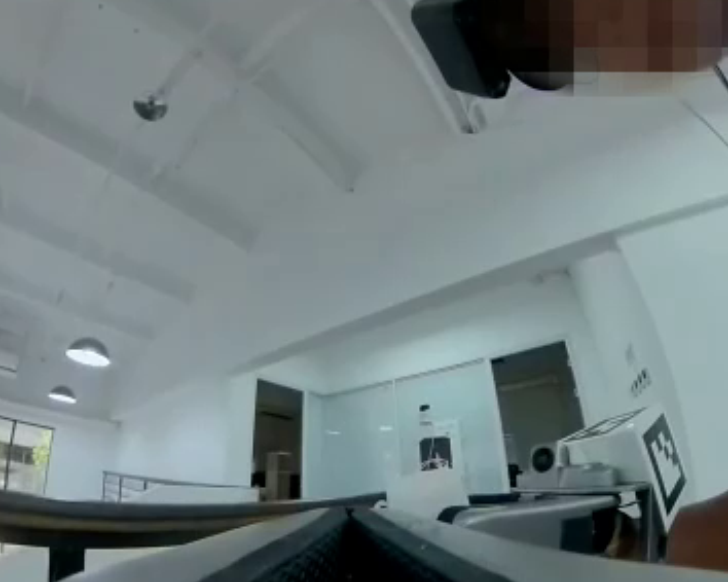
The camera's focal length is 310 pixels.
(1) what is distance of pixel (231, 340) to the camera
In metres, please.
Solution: It's about 3.580 m away.
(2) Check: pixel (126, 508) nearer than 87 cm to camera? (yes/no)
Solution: Yes
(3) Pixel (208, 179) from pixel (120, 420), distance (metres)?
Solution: Around 5.809 m.
